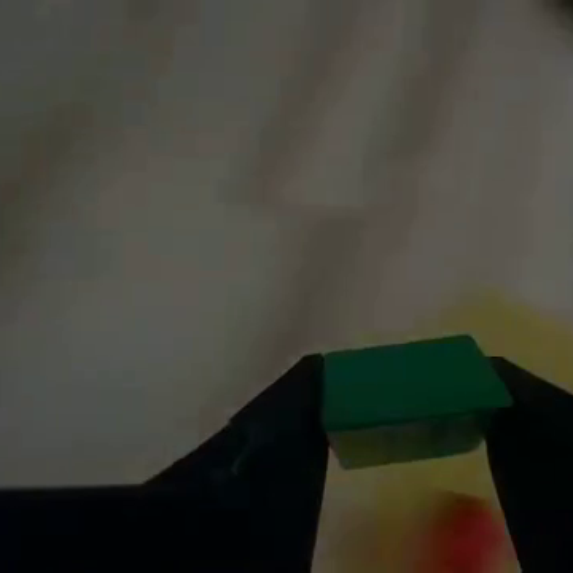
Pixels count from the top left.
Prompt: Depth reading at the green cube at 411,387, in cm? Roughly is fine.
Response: about 9 cm

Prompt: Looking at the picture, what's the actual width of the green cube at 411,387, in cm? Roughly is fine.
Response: about 2 cm

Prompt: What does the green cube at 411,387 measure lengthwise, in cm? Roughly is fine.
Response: about 3 cm

